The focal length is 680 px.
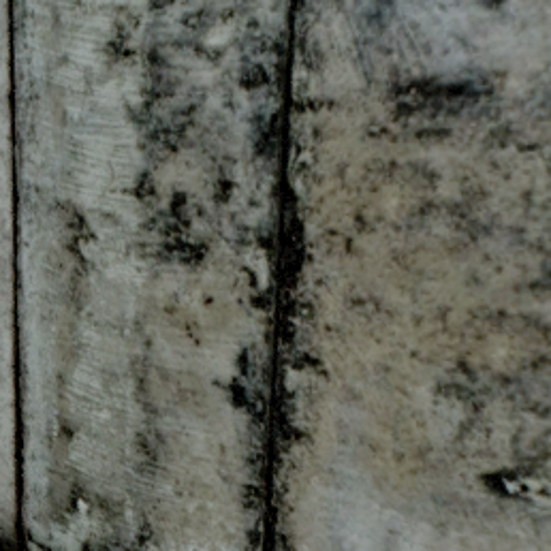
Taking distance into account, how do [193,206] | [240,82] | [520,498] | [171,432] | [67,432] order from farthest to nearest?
[67,432]
[171,432]
[193,206]
[240,82]
[520,498]

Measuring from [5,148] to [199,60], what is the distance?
1002 mm

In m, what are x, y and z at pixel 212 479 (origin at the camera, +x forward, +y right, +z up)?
(2.50, -0.24, -0.74)

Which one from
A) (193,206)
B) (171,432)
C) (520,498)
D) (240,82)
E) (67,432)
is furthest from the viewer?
(67,432)

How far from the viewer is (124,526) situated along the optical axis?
8.99 ft

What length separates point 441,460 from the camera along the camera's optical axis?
2103mm

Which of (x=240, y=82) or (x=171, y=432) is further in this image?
(x=171, y=432)

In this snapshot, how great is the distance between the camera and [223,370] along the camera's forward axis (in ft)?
7.88

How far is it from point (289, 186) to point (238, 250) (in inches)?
11.4

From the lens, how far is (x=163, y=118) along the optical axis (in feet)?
7.70

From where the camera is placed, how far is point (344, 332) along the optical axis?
217 cm

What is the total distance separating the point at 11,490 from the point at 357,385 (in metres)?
1.79

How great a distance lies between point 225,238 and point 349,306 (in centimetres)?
48

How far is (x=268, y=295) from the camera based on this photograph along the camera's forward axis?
7.46ft

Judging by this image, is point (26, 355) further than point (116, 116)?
Yes

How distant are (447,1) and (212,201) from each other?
946 mm

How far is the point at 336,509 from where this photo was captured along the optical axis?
229 cm

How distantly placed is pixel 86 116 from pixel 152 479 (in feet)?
4.63

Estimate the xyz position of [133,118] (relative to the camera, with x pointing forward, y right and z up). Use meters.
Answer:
(2.40, -0.52, 0.57)

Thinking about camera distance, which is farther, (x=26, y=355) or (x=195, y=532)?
(x=26, y=355)

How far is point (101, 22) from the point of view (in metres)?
2.40

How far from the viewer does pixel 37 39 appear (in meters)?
2.55

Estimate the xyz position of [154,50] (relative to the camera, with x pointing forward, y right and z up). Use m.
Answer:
(2.32, -0.43, 0.79)
